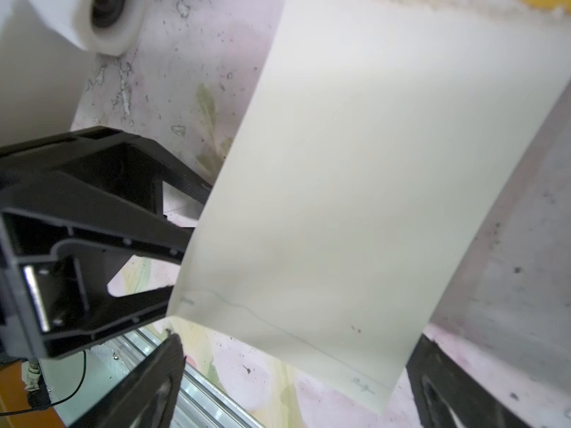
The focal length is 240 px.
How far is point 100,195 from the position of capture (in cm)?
8.7

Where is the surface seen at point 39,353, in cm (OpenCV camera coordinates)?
(-9.1, 4.8, 9.2)

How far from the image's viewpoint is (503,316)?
0.301 ft

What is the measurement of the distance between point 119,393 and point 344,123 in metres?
0.110

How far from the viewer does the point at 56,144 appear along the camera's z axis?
10.6 cm

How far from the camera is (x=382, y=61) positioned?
0.085 m

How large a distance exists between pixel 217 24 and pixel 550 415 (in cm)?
21.7

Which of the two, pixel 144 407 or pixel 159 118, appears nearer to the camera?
pixel 144 407

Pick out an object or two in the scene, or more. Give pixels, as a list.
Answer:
- cream page [359,185]

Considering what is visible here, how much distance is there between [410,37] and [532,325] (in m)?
0.107

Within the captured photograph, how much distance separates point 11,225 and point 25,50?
5.2cm

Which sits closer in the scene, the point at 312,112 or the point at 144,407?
the point at 144,407

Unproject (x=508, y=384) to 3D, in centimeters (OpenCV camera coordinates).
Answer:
(9.1, 6.5, 9.7)

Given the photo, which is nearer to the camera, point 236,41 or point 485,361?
point 485,361

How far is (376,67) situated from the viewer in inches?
3.40

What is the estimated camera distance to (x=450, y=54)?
0.077m

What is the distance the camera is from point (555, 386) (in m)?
0.089

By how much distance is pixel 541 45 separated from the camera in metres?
0.068
